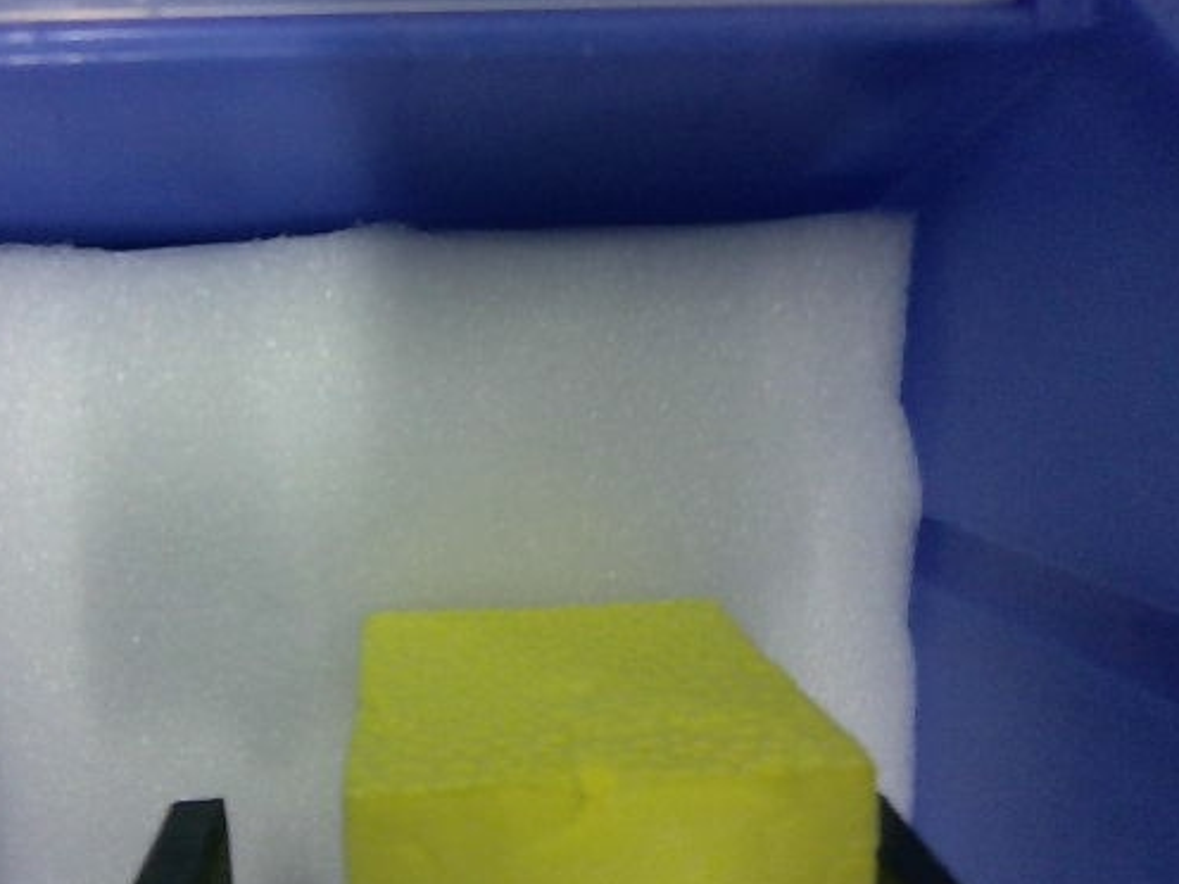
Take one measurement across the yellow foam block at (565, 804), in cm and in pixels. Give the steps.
Physical span ~ 6.1 cm
Endpoints: (345, 804), (878, 804)
Apparent span = 878 - 345 = 533 px
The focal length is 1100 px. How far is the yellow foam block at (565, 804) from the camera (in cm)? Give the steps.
Distance = focal length * physical span / apparent span = 1100 * 6.1 / 533 = 12.6 cm
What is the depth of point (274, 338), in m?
0.170
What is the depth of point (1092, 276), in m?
0.143
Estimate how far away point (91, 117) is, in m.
0.140
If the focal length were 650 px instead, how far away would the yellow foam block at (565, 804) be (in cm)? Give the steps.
Distance = focal length * physical span / apparent span = 650 * 6.1 / 533 = 7.4 cm
